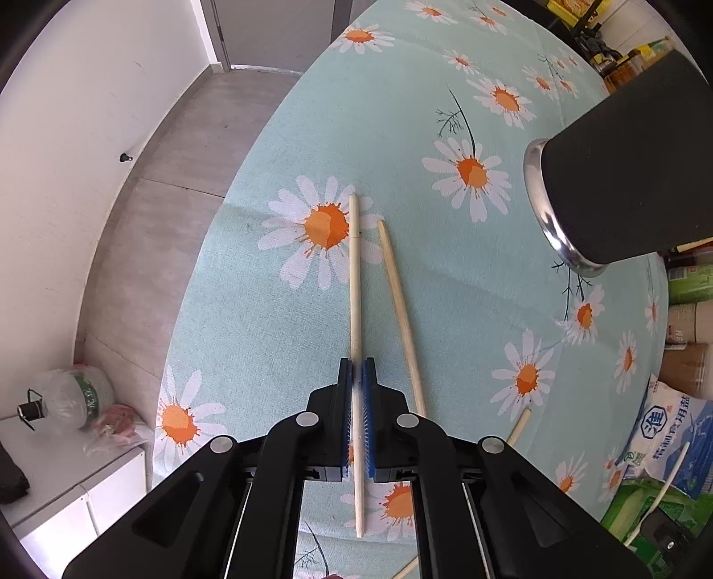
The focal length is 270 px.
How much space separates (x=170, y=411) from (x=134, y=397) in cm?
121.4

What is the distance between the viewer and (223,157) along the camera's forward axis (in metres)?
0.999

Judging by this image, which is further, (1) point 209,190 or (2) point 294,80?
(2) point 294,80

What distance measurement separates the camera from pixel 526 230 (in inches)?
5.94

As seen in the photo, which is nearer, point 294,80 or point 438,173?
point 438,173

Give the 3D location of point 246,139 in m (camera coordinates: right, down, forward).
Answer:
(-0.506, -0.718, 1.020)

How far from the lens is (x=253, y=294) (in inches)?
4.92

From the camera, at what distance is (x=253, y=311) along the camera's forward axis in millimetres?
124

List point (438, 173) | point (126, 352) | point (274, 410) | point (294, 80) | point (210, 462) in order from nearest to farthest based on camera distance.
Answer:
point (210, 462) < point (274, 410) < point (438, 173) < point (126, 352) < point (294, 80)

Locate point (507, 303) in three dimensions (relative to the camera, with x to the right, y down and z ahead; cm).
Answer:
(8.7, 0.3, 14.4)

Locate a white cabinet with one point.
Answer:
[89,480]

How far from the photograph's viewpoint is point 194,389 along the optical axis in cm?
11.7

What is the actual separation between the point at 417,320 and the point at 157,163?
1.445 m

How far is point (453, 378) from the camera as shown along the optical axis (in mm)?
135

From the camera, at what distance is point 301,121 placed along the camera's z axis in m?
0.136

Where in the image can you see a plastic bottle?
(75, 401)

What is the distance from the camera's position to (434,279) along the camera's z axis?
5.44 inches

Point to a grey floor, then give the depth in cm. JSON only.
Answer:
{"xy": [178, 177], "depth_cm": 96.0}

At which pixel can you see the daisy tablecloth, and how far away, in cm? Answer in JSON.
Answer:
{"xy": [276, 338], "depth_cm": 12.5}

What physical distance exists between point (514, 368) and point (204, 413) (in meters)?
0.175

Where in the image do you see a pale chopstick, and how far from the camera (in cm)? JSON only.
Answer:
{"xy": [355, 285], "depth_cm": 13.2}

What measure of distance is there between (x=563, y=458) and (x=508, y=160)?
0.230m
